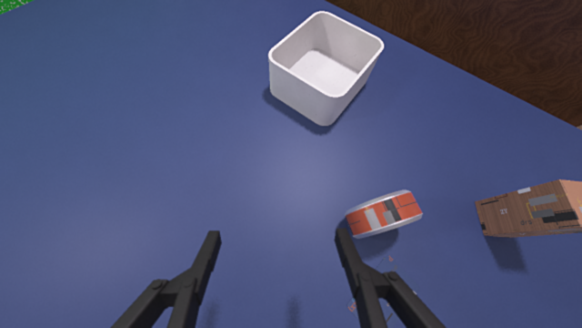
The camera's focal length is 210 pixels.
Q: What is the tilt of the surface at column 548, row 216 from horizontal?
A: 90 degrees
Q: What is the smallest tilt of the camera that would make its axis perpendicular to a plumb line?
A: 66 degrees
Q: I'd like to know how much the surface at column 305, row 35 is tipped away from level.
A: 90 degrees
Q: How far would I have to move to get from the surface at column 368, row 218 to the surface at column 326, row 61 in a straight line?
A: 33 centimeters
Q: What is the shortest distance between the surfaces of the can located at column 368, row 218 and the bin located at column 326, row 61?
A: 15 centimeters
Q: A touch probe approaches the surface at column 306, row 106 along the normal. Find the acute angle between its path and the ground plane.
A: 0 degrees
